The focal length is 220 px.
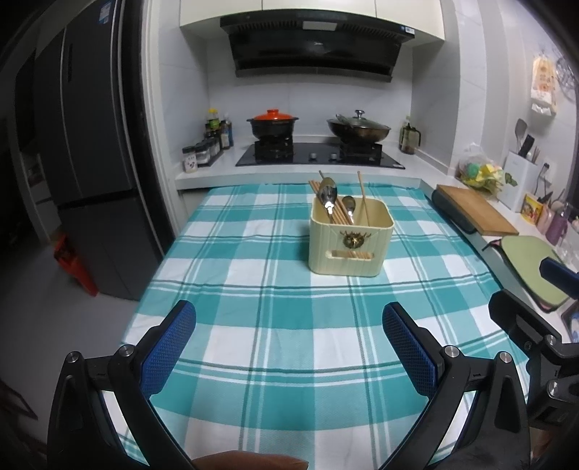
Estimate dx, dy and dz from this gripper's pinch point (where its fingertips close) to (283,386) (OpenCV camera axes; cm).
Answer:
(-0.6, 17.8, 14.3)

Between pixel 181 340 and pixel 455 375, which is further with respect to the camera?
pixel 181 340

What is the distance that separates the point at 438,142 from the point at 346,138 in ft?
1.70

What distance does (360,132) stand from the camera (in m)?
0.88

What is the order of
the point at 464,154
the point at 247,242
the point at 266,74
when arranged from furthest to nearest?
the point at 266,74, the point at 464,154, the point at 247,242

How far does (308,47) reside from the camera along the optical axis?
2.673ft

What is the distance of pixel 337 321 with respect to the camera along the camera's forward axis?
0.36 meters

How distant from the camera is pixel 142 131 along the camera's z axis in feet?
2.04

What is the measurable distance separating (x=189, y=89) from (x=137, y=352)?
46.13 inches

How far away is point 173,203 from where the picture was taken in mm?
832

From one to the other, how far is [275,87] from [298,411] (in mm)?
1401

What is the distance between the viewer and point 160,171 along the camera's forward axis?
729 mm

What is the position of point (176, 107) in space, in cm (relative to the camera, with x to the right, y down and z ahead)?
(-47.7, -56.7, 75.3)

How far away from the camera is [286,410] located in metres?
0.24

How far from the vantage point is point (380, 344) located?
1.051ft

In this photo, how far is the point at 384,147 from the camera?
3.973 ft

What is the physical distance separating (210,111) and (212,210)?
2.437ft

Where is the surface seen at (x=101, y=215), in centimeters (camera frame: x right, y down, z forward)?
(-95.2, -12.4, 84.4)

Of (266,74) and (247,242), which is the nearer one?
(247,242)

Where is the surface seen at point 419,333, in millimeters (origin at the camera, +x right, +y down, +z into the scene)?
(56, 40, 77)

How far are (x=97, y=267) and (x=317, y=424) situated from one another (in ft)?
5.14

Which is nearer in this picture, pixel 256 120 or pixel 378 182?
pixel 378 182

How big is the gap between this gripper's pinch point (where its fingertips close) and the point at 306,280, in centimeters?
32.4

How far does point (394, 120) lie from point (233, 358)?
1.48m

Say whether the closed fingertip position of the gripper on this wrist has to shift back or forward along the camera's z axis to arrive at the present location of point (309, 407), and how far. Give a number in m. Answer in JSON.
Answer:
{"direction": "forward", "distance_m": 0.114}

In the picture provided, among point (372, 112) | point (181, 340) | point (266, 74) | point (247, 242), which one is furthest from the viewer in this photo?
point (372, 112)

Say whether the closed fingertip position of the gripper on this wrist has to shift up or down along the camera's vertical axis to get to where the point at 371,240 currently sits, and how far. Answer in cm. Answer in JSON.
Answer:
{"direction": "up", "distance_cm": 3.2}
